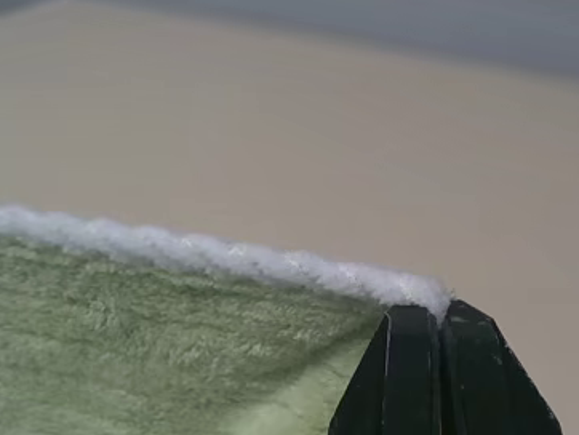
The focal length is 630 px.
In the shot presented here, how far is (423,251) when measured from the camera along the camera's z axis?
0.508 m

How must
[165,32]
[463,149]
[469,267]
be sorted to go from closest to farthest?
[469,267] → [463,149] → [165,32]

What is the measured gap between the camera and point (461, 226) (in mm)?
547

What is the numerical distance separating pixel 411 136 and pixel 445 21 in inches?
16.13

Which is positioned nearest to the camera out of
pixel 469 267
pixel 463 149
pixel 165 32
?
pixel 469 267

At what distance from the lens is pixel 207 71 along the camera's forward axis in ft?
2.842

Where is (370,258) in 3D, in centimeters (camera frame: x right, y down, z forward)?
(6.5, 3.3, 49.7)

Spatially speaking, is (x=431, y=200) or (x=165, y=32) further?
(x=165, y=32)

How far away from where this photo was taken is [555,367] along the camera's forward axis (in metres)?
0.393

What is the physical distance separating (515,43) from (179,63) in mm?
528

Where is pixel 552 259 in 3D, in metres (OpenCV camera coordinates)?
(0.221, 0.035, 0.505)

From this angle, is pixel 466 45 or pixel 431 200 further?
pixel 466 45

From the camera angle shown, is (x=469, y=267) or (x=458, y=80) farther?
(x=458, y=80)

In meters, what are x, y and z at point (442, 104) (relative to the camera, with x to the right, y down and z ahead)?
(0.199, -0.146, 0.810)

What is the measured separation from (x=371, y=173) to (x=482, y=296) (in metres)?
0.209

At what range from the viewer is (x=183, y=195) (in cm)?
57.3

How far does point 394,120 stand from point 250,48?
31.0 cm

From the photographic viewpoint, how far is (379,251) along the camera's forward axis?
50.5 cm

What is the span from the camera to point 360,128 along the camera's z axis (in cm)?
72.6

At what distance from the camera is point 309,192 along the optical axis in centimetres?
58.9

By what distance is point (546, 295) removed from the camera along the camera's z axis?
461mm

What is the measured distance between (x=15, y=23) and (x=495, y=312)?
0.879 m

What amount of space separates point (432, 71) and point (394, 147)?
0.972ft
